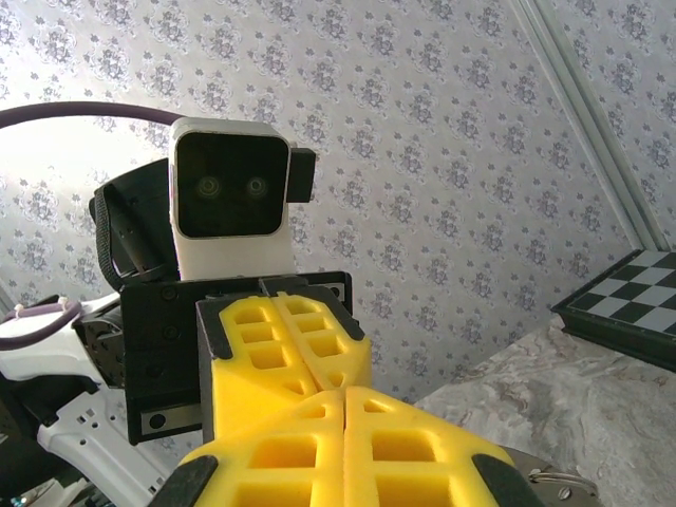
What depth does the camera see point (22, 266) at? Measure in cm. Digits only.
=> 69.9
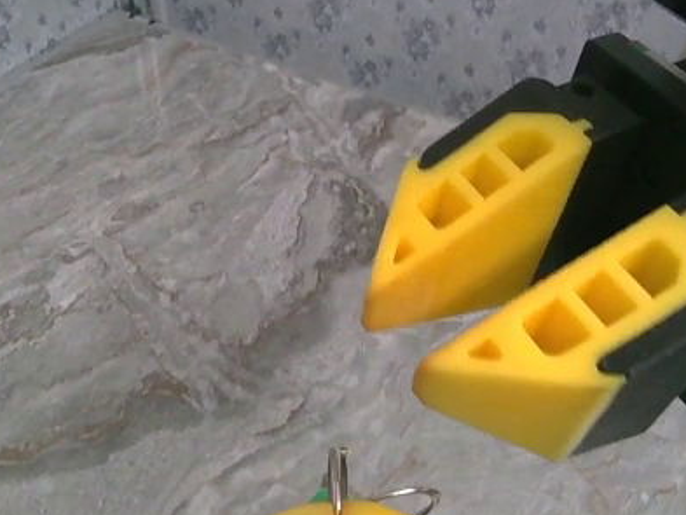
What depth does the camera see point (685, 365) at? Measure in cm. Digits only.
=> 14.0
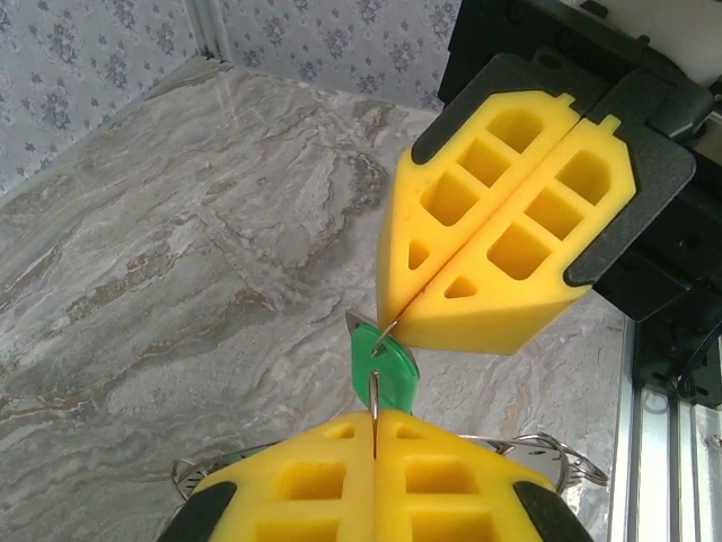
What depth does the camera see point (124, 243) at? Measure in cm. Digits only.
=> 49.3
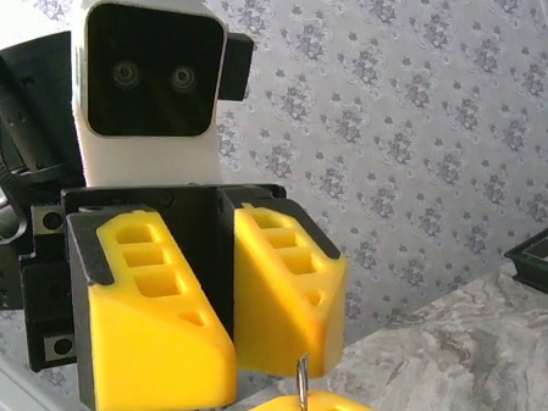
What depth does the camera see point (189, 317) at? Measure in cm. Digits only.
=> 11.0
